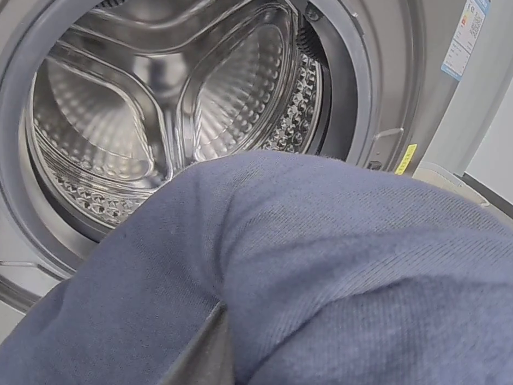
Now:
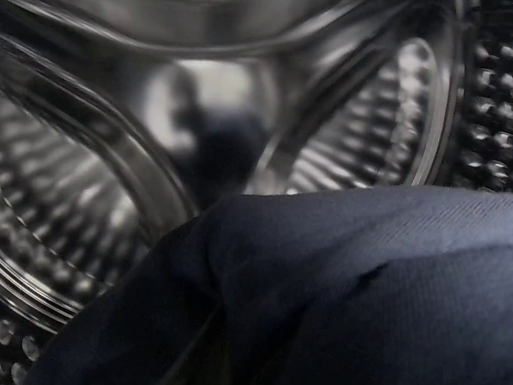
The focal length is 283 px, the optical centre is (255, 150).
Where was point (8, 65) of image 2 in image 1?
[74, 57]
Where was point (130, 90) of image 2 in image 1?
[130, 64]
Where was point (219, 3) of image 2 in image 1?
[163, 28]
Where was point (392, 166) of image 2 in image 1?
[254, 88]
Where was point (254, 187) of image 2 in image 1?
[182, 99]
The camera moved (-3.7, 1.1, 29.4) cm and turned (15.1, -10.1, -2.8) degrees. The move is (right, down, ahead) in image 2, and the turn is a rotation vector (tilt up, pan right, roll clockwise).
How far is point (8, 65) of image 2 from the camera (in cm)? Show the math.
Same point in image 1: (74, 57)
Lens distortion: too large to triangulate
Depth by eye: about 14.2 cm
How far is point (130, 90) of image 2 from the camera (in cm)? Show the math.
Same point in image 1: (130, 64)
Lens distortion: too large to triangulate
Depth by eye: about 16.2 cm
